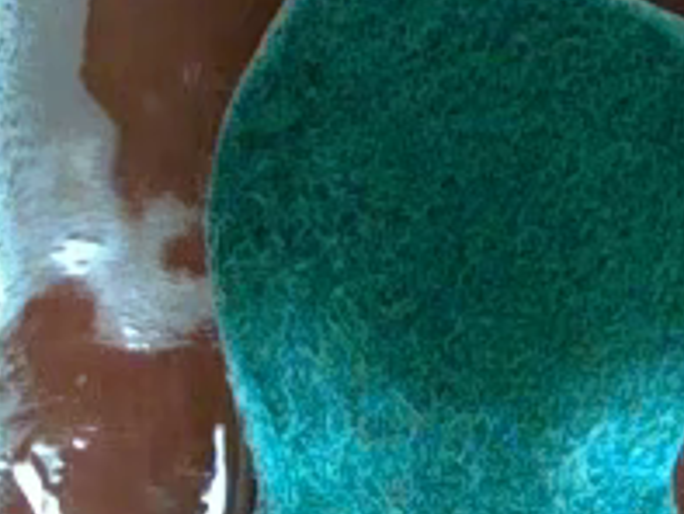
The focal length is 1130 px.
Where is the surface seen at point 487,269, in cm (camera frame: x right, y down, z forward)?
(1.5, 0.1, 11.0)

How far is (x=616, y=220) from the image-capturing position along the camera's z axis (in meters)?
0.11

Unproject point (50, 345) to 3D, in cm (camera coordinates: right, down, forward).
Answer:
(-3.5, 1.1, 14.4)

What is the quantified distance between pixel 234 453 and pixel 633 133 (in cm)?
6.6

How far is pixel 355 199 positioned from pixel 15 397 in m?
0.06

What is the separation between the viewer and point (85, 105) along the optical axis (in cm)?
13.9

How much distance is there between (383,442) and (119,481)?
1.77 inches

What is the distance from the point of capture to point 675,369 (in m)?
0.11

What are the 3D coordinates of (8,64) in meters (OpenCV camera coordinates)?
(-0.039, -0.023, 0.139)

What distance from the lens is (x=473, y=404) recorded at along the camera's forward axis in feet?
0.37

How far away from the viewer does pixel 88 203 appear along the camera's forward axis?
0.14 m

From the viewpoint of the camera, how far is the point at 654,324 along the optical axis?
11.0 cm

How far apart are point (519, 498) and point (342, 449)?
0.02m

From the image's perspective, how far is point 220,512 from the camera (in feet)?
0.48

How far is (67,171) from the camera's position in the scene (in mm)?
140

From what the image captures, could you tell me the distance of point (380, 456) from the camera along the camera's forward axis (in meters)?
0.12

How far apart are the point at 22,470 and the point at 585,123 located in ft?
0.27
